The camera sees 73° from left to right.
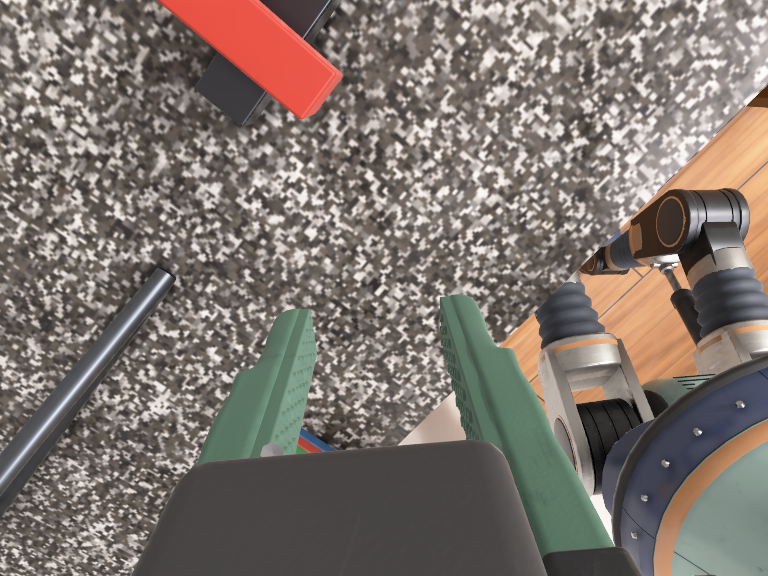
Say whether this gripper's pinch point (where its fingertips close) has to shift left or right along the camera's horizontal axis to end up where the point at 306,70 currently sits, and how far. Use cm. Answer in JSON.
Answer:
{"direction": "left", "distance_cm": 3.6}

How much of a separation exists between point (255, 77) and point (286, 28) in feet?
0.09

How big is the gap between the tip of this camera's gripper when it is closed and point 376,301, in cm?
23.6

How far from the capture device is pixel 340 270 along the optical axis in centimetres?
39.4

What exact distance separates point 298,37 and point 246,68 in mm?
35

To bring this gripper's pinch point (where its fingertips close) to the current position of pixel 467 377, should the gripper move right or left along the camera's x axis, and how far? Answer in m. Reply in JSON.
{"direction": "right", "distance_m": 0.021}

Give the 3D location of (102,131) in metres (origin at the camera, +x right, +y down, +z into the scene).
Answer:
(-0.193, -0.108, 0.355)

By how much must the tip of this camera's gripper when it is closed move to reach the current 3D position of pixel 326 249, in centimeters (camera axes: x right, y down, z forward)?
(-4.1, -4.1, 22.0)

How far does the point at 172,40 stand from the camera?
335 mm

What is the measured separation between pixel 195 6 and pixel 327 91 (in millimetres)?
74

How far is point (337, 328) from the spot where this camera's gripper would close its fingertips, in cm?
24.7

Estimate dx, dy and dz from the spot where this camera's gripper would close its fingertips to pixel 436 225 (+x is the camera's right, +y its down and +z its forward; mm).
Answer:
(41, -58, 214)

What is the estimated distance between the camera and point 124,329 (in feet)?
1.19

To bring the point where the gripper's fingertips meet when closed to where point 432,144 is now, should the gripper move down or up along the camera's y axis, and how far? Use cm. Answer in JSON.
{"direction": "up", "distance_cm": 11.2}

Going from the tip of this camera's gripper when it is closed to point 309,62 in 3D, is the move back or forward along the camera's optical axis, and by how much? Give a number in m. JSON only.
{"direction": "forward", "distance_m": 0.088}

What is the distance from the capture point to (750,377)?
0.46m

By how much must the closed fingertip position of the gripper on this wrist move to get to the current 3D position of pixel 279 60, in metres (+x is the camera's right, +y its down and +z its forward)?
(-0.049, -0.125, 0.087)

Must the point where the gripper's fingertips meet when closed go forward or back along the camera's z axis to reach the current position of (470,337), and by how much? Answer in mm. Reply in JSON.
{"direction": "back", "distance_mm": 33}

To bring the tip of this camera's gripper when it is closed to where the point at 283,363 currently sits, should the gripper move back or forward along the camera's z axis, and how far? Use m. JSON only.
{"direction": "back", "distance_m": 0.035}

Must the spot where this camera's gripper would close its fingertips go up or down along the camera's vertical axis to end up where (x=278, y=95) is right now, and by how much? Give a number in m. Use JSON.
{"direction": "up", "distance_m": 0.110}
